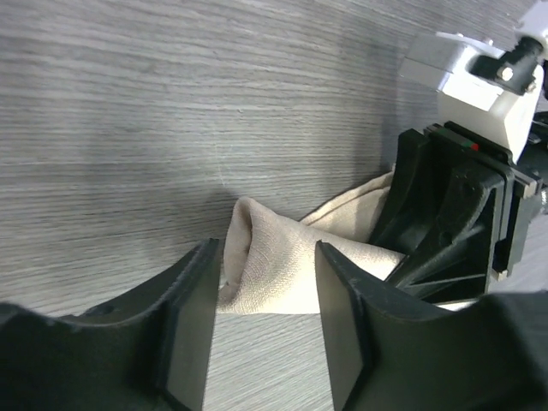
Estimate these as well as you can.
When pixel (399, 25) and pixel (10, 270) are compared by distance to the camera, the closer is pixel (10, 270).
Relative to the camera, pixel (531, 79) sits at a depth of 16cm.
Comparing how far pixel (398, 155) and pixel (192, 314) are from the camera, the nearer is pixel (192, 314).
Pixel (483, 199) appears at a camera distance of 18cm.
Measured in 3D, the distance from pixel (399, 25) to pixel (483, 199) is 14cm.
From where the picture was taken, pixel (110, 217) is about 15cm away.
